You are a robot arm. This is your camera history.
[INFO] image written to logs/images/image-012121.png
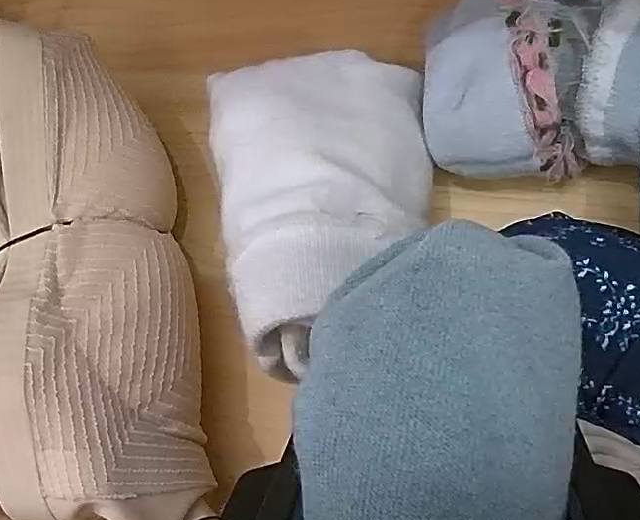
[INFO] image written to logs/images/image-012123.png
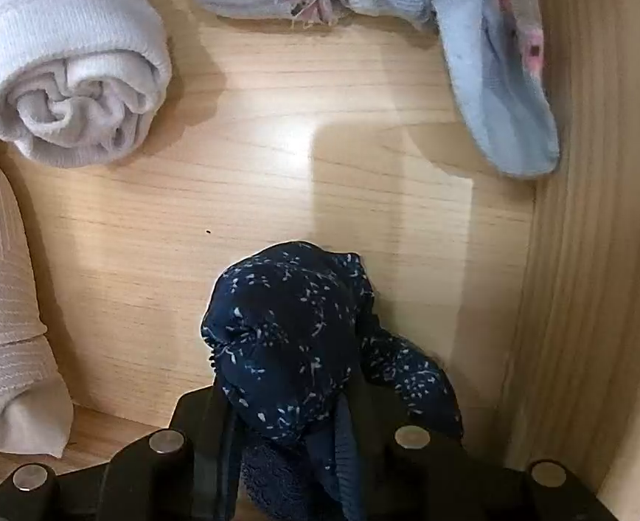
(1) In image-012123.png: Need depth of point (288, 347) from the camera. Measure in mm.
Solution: around 94 mm
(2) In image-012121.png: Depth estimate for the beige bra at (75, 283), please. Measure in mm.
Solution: around 146 mm
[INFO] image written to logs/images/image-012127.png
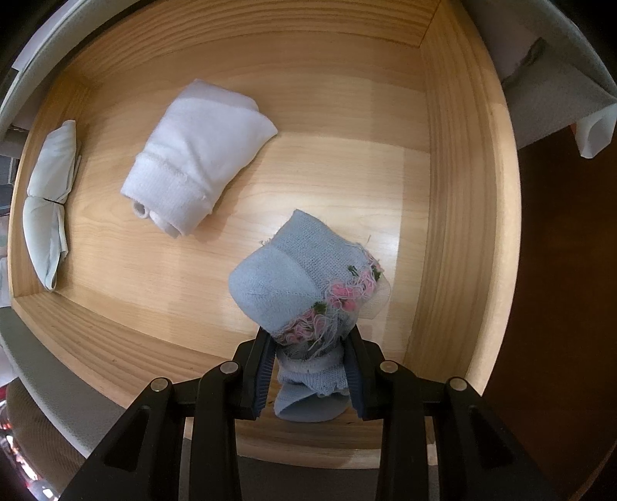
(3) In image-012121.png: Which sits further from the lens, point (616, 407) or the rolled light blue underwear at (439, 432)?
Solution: point (616, 407)
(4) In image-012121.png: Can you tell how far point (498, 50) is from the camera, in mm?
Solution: around 144 mm
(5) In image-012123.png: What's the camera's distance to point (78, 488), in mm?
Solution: around 71 mm
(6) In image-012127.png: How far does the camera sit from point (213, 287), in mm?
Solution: around 163 mm
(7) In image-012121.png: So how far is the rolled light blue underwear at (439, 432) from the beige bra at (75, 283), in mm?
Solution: around 102 mm
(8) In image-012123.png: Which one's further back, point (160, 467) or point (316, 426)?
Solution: point (316, 426)
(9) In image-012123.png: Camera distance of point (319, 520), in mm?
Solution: around 108 mm
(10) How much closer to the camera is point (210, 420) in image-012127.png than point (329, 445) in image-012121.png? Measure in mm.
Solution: 41 mm
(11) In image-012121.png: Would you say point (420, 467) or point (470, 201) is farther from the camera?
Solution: point (470, 201)
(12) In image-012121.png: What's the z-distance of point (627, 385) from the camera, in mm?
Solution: around 135 mm
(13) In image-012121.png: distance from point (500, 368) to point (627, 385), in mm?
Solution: around 69 mm
